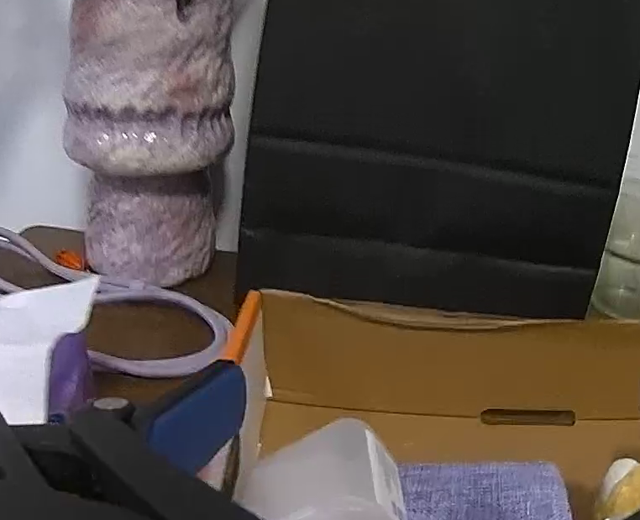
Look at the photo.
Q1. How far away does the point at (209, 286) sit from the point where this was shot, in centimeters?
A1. 48.3 cm

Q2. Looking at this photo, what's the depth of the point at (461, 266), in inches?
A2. 16.7 in

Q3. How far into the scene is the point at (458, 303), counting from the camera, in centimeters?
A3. 43.2 cm

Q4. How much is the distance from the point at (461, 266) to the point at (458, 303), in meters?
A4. 0.027 m

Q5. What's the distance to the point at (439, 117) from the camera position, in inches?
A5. 15.4 in

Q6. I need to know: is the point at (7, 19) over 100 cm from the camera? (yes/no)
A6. no

